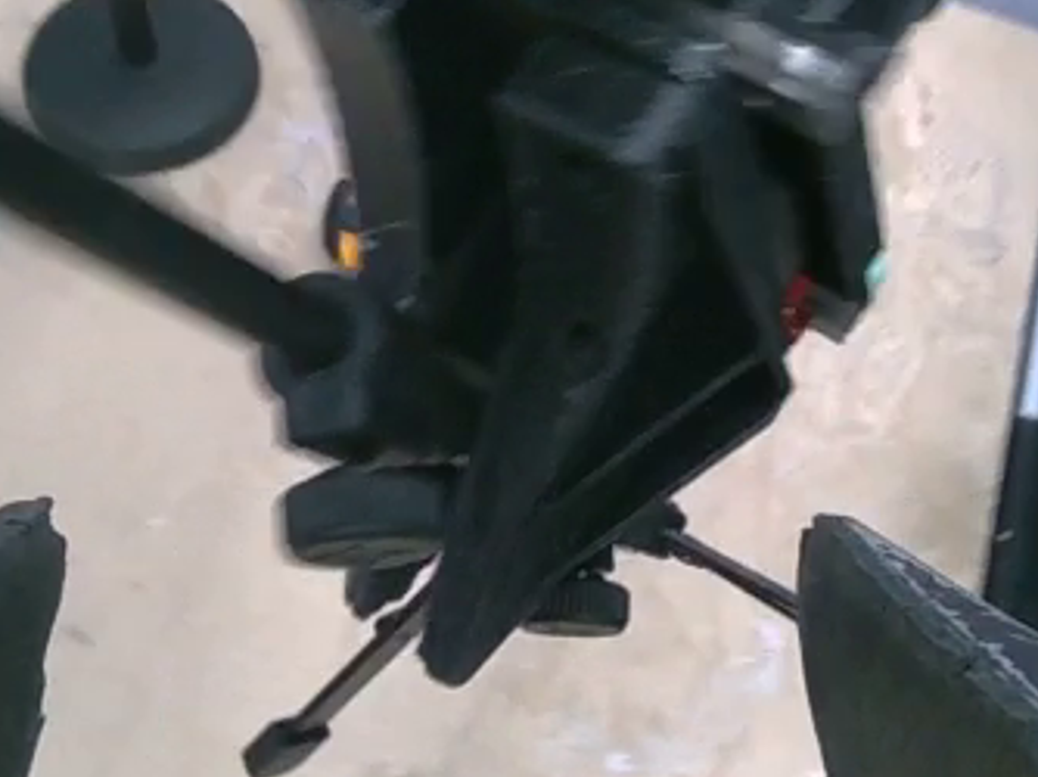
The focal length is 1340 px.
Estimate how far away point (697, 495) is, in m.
0.56
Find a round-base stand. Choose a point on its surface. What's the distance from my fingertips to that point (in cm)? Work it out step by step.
Where the fingertips would meet: at (430, 539), depth ≈ 14.8 cm
Round-base stand: at (138, 119), depth ≈ 61.0 cm
Forward = object depth - fingertip depth = 61.0 - 14.8 = 46.2 cm
Right of the fingertips ≈ -15.8 cm
Down from the fingertips ≈ -11.5 cm
Distance = sqrt(forward^2 + right^2 + down^2) = sqrt(46.2^2 + (-15.8)^2 + (-11.5)^2) = 50.2 cm
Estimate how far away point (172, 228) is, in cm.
13.8
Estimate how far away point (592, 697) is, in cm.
51.7
